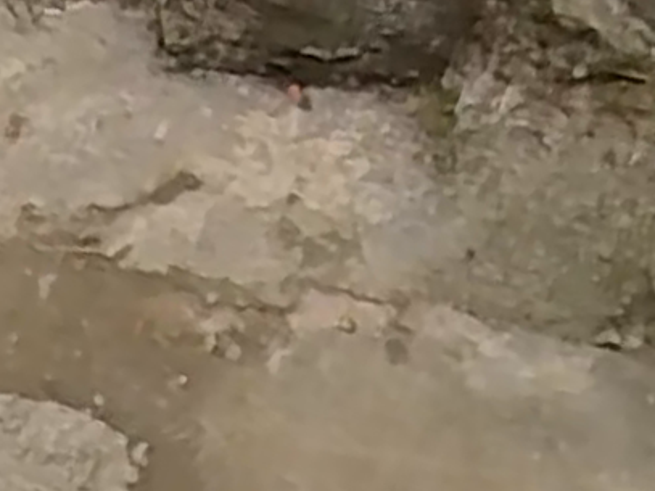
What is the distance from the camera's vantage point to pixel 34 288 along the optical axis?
5.726 feet

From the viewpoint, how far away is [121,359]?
65.70 inches

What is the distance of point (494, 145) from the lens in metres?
1.826

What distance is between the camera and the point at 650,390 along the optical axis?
172.9cm

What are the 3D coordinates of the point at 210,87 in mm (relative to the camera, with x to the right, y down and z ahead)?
(-202, -271, 1981)

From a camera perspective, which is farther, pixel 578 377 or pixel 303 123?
pixel 303 123

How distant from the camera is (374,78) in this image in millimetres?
1948

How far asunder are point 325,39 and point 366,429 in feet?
2.129

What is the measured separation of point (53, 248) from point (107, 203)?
0.118 meters

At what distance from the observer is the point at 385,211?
1.823 metres

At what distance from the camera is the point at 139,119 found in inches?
76.36

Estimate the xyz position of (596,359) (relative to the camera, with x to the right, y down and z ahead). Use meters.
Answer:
(0.389, 0.165, 1.752)

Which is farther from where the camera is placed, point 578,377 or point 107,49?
point 107,49

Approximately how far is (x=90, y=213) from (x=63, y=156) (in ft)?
0.358

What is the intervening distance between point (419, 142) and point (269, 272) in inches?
13.33

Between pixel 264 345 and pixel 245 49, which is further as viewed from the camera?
pixel 245 49

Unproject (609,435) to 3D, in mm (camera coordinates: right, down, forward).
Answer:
(390, 263, 1685)

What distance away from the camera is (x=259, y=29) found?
188.8 centimetres

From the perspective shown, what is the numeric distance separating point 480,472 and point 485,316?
0.239m

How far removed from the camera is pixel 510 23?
1839mm

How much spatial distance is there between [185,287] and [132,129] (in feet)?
1.136
